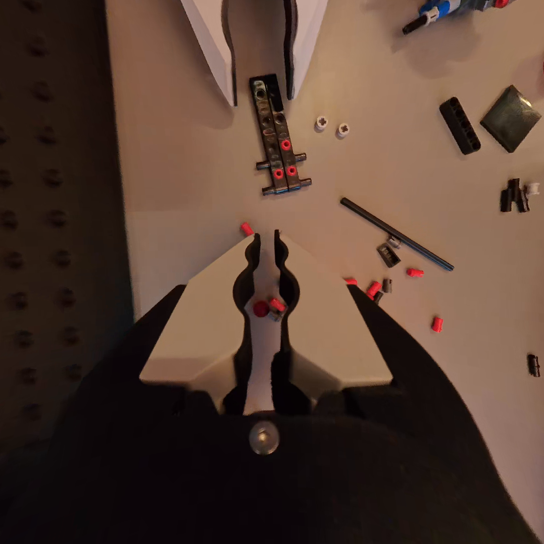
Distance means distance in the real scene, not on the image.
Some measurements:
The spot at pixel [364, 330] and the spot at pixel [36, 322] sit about 17.0 cm from each other.
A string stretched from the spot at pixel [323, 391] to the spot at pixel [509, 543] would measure 3.7 cm.
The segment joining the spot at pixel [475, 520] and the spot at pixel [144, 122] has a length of 20.3 cm.
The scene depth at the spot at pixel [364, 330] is 7.9 cm.
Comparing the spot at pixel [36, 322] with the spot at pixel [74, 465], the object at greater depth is the spot at pixel [36, 322].
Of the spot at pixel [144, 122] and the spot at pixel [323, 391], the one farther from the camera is the spot at pixel [144, 122].
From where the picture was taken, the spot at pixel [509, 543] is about 4.3 cm away.
